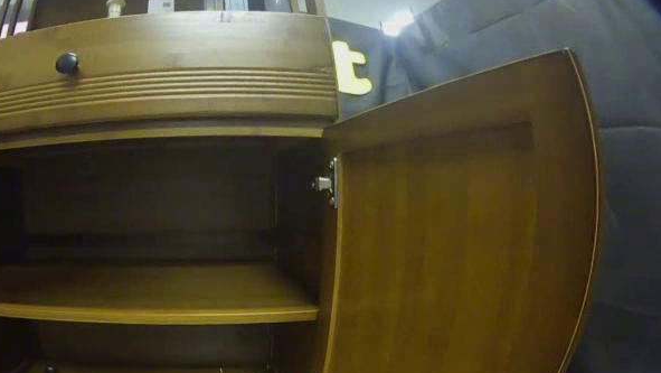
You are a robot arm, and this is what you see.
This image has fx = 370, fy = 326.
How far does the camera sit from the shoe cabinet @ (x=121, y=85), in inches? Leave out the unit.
12.1
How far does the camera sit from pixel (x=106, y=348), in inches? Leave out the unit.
24.3
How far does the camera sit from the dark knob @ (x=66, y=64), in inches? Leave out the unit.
10.8
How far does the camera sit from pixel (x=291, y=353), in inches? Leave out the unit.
20.4
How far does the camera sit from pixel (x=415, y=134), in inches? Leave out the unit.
9.6
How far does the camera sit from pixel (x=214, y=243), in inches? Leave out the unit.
26.9
